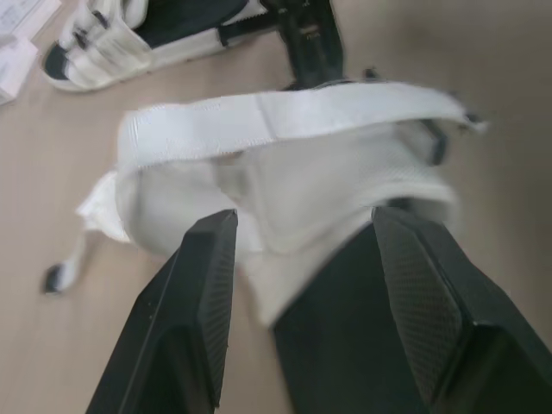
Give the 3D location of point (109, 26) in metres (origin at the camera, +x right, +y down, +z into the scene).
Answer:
(-0.158, -0.167, 0.315)

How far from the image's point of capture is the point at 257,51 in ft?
1.021

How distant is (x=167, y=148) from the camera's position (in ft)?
0.379

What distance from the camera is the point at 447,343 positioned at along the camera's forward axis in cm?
6.2

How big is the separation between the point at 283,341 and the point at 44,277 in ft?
0.733

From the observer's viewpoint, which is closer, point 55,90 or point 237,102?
point 237,102

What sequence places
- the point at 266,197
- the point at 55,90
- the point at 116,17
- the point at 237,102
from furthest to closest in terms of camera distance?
1. the point at 55,90
2. the point at 116,17
3. the point at 266,197
4. the point at 237,102

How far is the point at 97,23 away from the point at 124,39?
1.02 inches

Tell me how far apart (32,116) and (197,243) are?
457 millimetres

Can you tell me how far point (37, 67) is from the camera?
46.0cm

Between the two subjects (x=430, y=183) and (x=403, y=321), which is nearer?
(x=403, y=321)

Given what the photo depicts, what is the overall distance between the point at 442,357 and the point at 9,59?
602mm

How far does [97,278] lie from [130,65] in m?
0.220

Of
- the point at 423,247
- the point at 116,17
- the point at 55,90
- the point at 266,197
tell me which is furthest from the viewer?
the point at 55,90

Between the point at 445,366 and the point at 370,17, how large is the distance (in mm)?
291

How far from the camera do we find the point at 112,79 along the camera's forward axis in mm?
360

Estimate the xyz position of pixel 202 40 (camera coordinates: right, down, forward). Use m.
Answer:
(-0.072, -0.155, 0.320)

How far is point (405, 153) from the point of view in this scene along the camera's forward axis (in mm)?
150

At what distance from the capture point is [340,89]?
138mm

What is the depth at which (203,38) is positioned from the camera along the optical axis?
0.317 meters

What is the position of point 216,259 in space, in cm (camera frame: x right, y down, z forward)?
(-1.3, 1.2, 7.4)

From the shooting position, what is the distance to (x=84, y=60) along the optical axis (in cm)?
34.1

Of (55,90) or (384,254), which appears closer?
(384,254)
